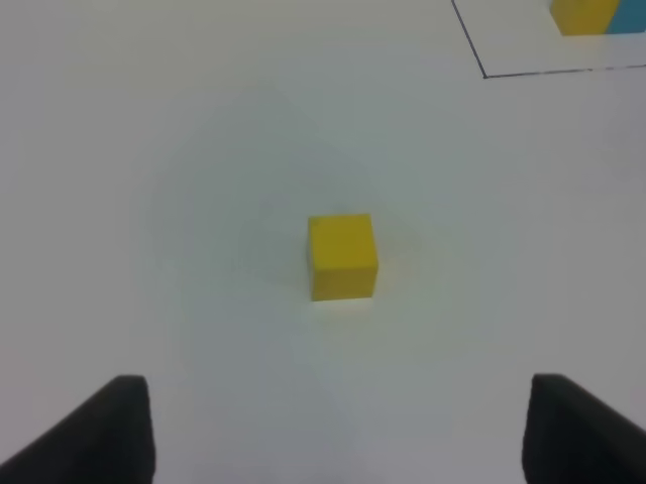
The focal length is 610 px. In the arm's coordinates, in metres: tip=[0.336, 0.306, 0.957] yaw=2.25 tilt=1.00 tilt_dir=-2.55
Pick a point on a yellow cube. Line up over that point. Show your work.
Yellow cube: at (342, 257)
Where the gripper would land: below the image
Error right in the image ≈ 0.029 m
Error up in the image ≈ 0.151 m
Image right, in the arm's axes = (cos(yaw), sin(yaw)) = (cos(2.25), sin(2.25)) = (-0.628, 0.778)
Image up, in the arm's axes = (-sin(yaw), cos(yaw)) = (-0.778, -0.628)
Move = error right * image right + error up * image up = 0.029 * (-0.628, 0.778) + 0.151 * (-0.778, -0.628) = (-0.136, -0.072) m
Target = tip + move = (0.336, 0.306) + (-0.136, -0.072) = (0.200, 0.234) m
Distance to move = sqrt((-0.136)^2 + (-0.072)^2) = 0.154 m
Lined up already (within 0.02 m)? 0.154 >= 0.02, so no
